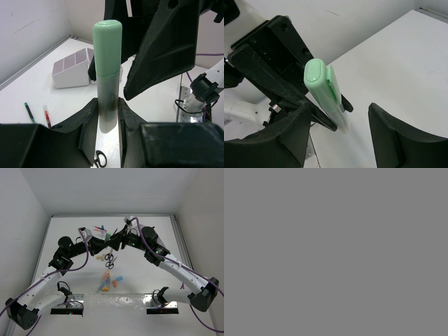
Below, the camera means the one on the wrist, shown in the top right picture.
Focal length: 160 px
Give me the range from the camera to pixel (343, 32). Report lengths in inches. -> It's 31.7 inches away.
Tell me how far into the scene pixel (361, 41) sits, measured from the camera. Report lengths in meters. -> Somewhere near 0.878 meters.
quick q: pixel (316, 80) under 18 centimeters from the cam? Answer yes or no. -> Yes
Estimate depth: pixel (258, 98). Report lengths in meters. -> It's about 0.870 meters away.
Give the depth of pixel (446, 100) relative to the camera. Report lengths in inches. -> Approximately 17.8 inches.
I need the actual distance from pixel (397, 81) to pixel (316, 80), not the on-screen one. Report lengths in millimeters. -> approx 511 millimeters
